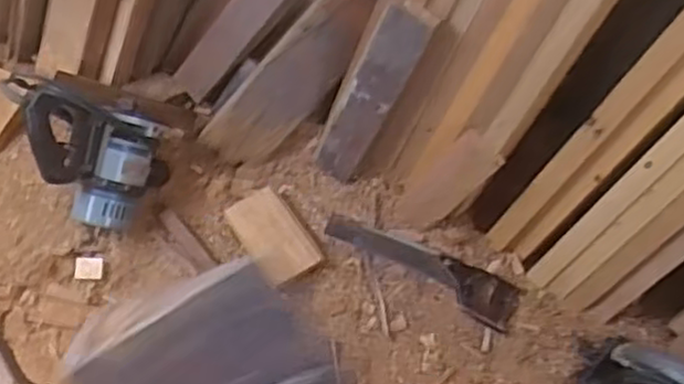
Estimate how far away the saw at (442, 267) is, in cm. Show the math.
Opposite edges: (334, 214), (513, 315)
Real size ≈ 35.5 cm
Apparent size = √((513 − 334)² + (315 − 214)²) = 206 px
Focal length ≈ 780 px
Distance from the camera = focal length × real size ÷ apparent size = 780 × 35.5 ÷ 206 = 134.4 cm
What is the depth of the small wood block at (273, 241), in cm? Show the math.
Opposite edges: (243, 197), (305, 273)
Real size ≈ 17.0 cm
Apparent size = √((305 − 243)² + (273 − 197)²) = 98 px
Distance from the camera = focal length × real size ÷ apparent size = 780 × 17.0 ÷ 98 = 135.3 cm
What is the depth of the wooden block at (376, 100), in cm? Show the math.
Opposite edges: (417, 5), (328, 174)
Real size ≈ 31.4 cm
Apparent size = √((417 − 328)² + (174 − 5)²) = 191 px
Distance from the camera = focal length × real size ÷ apparent size = 780 × 31.4 ÷ 191 = 128.2 cm
